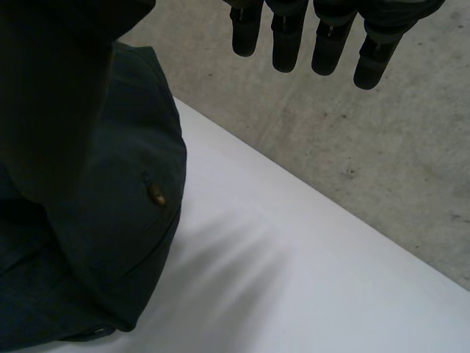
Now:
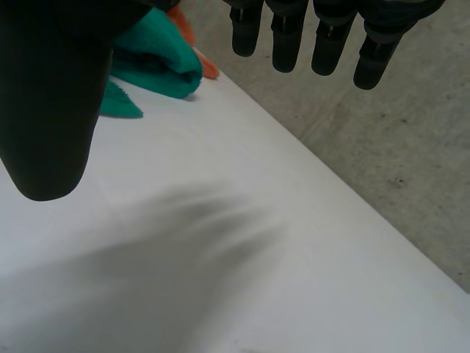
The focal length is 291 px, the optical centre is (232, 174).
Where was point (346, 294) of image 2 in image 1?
[310, 289]
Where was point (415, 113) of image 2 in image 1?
[352, 108]
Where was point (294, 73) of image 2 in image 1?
[238, 87]
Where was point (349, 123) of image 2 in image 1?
[296, 125]
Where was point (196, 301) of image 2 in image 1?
[160, 328]
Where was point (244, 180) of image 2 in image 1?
[200, 200]
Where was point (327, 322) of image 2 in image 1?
[293, 320]
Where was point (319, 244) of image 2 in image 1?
[280, 247]
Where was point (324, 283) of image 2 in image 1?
[288, 283]
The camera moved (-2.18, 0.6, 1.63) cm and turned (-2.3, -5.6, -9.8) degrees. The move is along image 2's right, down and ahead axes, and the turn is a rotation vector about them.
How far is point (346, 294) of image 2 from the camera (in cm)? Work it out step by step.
Same point in image 1: (310, 289)
Lens distortion: small
Without the rotation = (310, 289) rotated by (2.3, 5.6, 9.8) degrees = (319, 293)
Disparity in x = 319 - 346 = -27 px
Pixels from centre = 319 - 232 = 87 px
Depth = (focal length × move right - pixels from centre × move ahead) / disparity = (291 × (-2.18) - 87 × 1.63) / (-27) = (-634.38 - 141.81) / (-27) = -776.19 / (-27) = 28.7 cm
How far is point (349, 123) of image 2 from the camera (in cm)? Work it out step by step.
Same point in image 1: (296, 125)
Lens distortion: small
Without the rotation = (296, 125) rotated by (2.3, 5.6, 9.8) degrees = (336, 126)
Disparity in x = 336 - 349 = -13 px
Pixels from centre = 336 - 232 = 104 px
Depth = (focal length × move right - pixels from centre × move ahead) / disparity = (291 × (-2.18) - 104 × 1.63) / (-13) = (-634.38 - 169.52) / (-13) = -803.9 / (-13) = 61.8 cm
